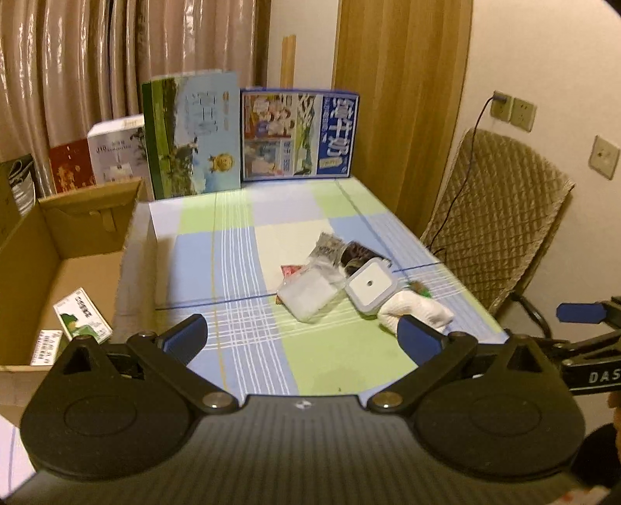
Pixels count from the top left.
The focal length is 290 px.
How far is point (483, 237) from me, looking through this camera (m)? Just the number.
0.789
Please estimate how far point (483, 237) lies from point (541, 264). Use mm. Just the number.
219
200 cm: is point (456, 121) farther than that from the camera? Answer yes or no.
No.
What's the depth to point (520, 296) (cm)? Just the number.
44.6
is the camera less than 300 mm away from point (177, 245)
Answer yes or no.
No.
